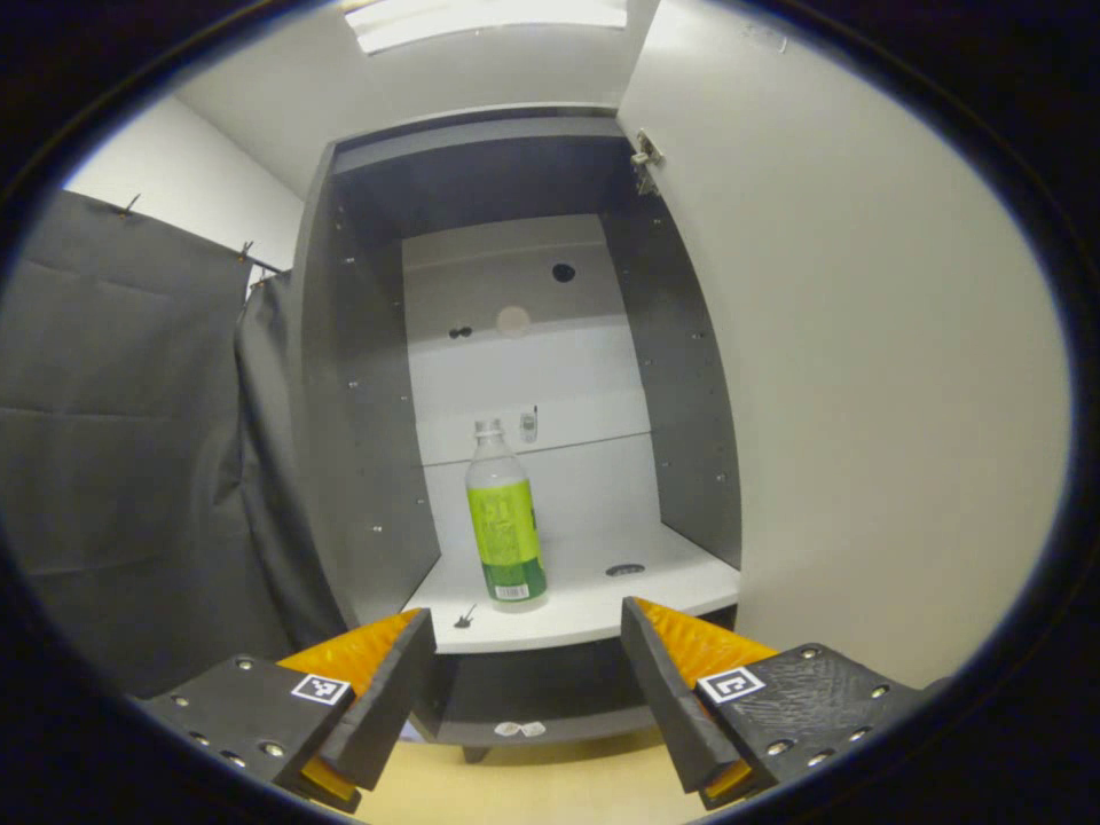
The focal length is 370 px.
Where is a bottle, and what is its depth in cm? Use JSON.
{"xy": [497, 482], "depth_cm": 33.3}
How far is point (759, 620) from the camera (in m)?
0.232
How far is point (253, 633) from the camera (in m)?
0.627
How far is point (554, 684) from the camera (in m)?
0.391
